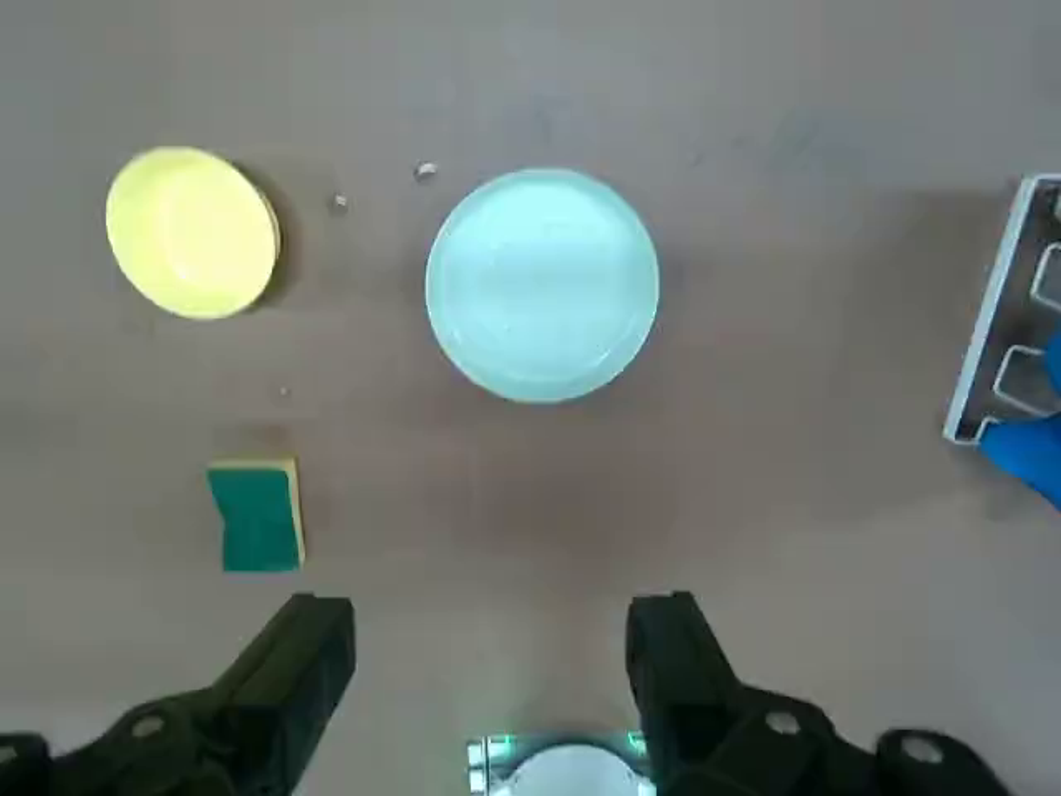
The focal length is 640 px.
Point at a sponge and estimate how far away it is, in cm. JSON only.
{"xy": [256, 514], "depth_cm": 56.1}
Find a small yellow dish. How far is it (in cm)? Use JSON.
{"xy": [191, 232], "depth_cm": 49.4}
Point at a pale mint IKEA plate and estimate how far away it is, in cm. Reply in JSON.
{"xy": [542, 284], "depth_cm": 51.8}
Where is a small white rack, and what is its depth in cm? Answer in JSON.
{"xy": [995, 332], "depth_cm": 53.6}
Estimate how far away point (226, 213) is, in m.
0.49
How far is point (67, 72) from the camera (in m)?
0.46
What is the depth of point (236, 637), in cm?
64.0
